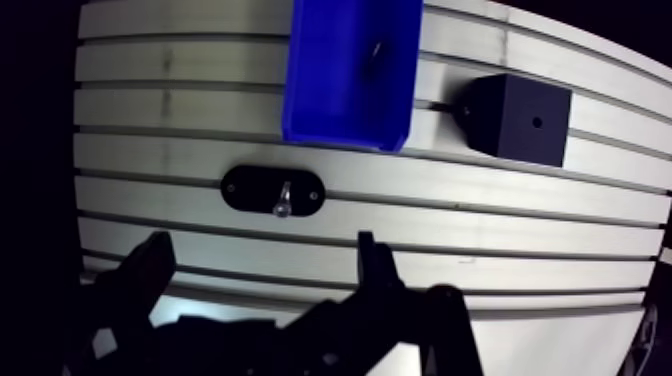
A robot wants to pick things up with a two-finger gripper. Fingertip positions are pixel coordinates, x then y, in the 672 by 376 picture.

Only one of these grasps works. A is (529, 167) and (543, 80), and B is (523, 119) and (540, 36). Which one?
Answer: A

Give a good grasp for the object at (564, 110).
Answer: [[506, 164], [518, 72]]

